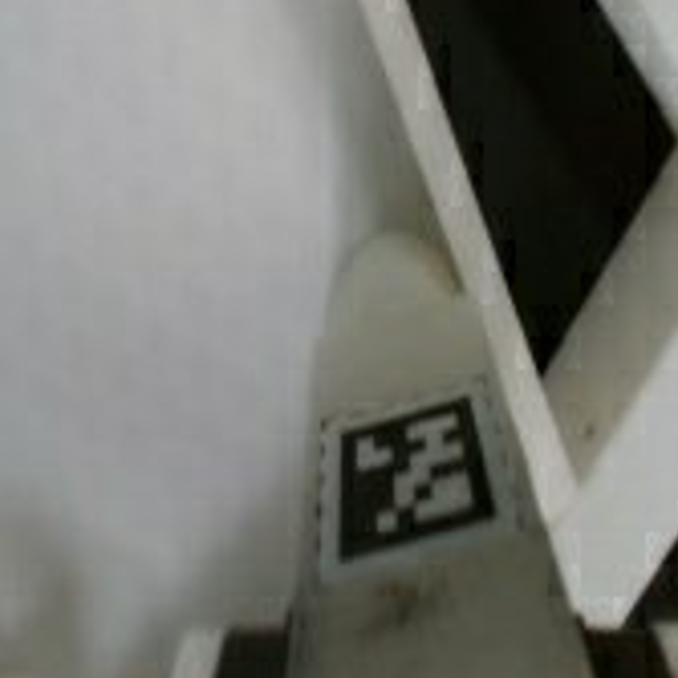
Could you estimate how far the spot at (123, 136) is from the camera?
14.1 centimeters
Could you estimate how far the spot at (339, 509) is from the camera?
8.2 centimeters
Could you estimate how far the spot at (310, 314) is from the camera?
14.8 centimeters
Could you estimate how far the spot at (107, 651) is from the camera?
17.0 centimeters
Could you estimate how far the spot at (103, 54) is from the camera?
13.7 centimeters
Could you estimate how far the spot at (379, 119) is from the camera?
13.8 centimeters
